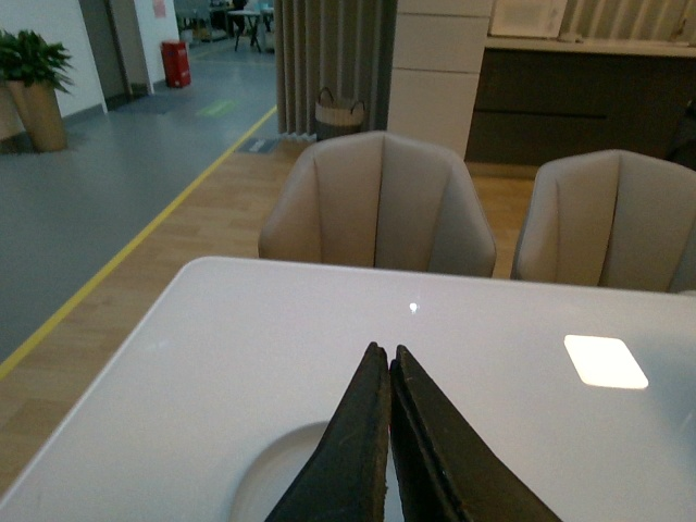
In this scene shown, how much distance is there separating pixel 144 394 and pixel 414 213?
601mm

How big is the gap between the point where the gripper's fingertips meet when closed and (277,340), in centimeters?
55.4

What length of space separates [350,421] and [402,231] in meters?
0.86

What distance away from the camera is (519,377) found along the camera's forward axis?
22.94 inches

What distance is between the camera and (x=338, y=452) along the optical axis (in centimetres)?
6.6

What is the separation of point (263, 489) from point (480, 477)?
0.43m

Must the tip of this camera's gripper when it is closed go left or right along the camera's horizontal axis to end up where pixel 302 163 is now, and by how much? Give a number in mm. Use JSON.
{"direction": "left", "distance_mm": 101}

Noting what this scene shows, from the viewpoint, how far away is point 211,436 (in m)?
0.49

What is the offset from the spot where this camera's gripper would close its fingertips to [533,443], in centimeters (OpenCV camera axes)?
(20.4, 18.0, 39.2)

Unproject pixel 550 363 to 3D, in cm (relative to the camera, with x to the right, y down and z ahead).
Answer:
(28.5, 13.6, 60.6)

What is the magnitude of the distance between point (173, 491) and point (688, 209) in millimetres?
1011

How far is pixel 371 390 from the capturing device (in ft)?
0.26

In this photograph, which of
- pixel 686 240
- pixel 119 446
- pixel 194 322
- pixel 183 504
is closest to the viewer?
pixel 183 504

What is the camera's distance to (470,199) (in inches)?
33.96

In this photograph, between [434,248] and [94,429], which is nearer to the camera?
[94,429]

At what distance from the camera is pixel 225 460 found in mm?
461

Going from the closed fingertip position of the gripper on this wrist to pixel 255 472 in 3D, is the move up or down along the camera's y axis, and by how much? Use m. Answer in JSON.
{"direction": "down", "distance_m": 0.190}

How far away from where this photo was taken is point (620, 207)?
2.914ft

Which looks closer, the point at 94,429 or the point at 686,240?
the point at 94,429

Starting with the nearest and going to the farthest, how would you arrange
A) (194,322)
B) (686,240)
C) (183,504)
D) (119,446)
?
(183,504), (119,446), (194,322), (686,240)

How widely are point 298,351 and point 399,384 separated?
0.55 m

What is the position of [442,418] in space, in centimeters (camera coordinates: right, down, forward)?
(1.6, 2.6, 7.5)

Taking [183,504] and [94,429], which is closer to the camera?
[183,504]

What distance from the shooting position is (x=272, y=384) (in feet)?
1.84

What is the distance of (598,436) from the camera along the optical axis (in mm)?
502

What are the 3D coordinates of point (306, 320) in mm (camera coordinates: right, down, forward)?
(-65, 83, 681)

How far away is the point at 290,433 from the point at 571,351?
425 millimetres
